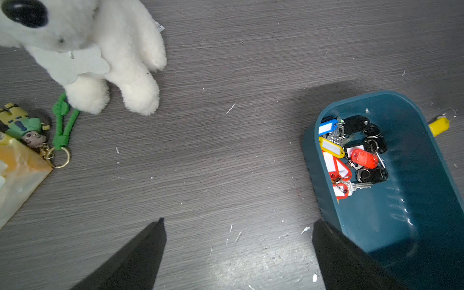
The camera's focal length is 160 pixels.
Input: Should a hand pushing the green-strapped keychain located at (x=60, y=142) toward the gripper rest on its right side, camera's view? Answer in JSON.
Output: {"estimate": "no"}
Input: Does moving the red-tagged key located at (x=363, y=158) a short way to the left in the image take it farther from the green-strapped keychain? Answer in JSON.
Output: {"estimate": "no"}
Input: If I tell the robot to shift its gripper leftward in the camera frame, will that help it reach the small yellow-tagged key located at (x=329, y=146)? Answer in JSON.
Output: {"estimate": "no"}
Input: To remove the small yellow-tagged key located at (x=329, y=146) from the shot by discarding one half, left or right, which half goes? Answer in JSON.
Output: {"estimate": "right"}
